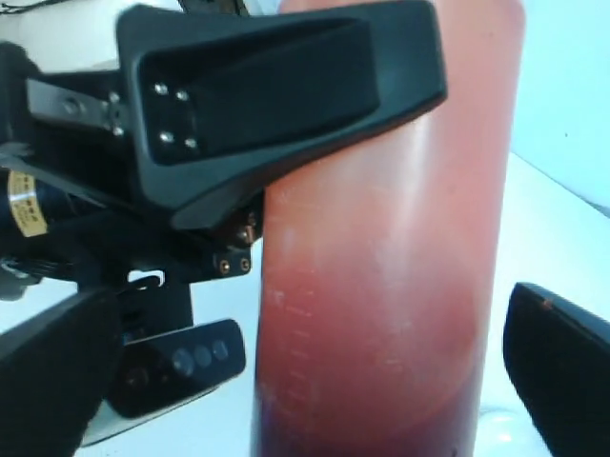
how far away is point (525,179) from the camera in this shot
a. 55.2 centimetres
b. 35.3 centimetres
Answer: a. 55.2 centimetres
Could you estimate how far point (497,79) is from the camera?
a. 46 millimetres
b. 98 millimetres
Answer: b. 98 millimetres
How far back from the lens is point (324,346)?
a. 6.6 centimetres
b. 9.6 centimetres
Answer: b. 9.6 centimetres
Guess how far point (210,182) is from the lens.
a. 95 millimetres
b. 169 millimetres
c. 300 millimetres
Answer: a. 95 millimetres
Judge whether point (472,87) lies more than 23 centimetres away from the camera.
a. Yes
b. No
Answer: b. No
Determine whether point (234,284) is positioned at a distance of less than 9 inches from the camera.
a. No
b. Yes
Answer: a. No
